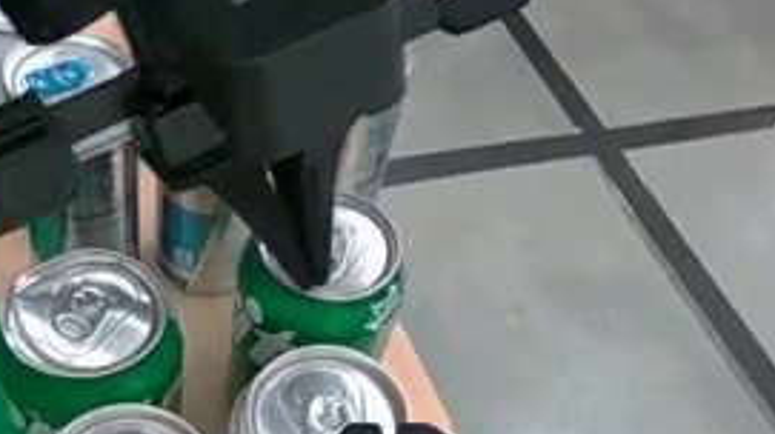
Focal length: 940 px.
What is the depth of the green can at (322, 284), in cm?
36.3
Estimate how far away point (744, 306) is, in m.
1.832
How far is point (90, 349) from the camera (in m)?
0.309
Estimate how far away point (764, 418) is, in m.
1.676
